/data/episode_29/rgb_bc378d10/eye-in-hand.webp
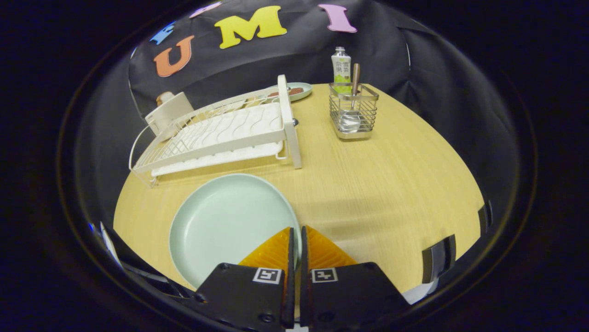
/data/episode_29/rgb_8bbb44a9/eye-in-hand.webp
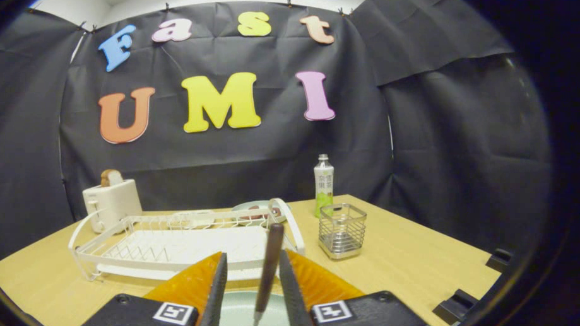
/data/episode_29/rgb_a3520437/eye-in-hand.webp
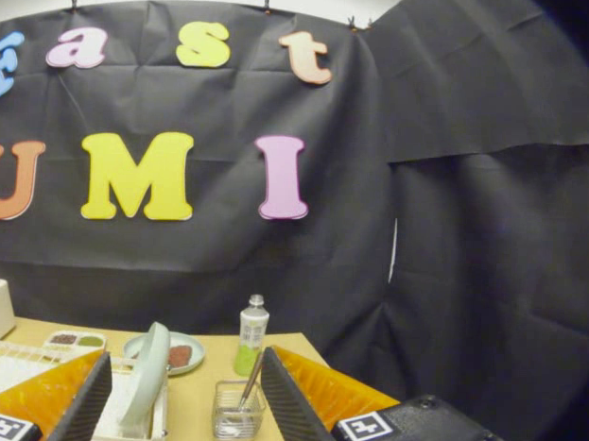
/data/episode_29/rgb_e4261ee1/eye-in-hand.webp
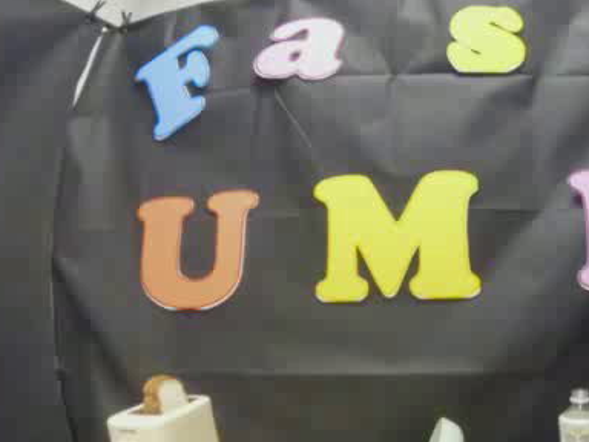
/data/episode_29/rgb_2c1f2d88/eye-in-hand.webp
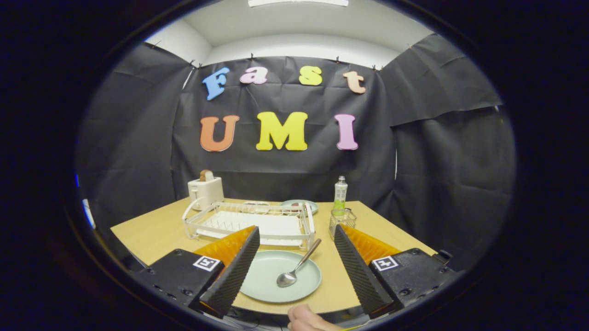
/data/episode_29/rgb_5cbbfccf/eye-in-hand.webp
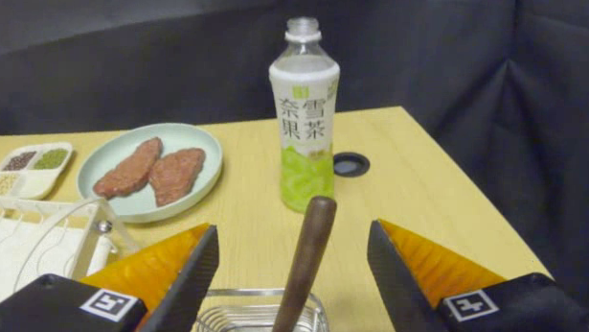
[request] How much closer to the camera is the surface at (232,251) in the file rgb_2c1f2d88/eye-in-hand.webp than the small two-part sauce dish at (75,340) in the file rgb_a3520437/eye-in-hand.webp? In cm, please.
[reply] 46.1 cm
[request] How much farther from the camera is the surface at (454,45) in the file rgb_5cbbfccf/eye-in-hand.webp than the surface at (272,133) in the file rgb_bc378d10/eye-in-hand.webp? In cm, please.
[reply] 35.4 cm
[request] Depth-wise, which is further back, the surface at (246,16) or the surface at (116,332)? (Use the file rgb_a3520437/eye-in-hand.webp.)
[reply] the surface at (246,16)
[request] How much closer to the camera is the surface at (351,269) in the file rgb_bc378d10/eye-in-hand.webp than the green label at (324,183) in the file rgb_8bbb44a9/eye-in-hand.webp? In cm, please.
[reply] 51.8 cm
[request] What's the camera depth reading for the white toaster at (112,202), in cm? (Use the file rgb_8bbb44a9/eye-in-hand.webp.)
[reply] 38.7 cm
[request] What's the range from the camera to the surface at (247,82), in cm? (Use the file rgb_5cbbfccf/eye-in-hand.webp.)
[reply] 54.1 cm
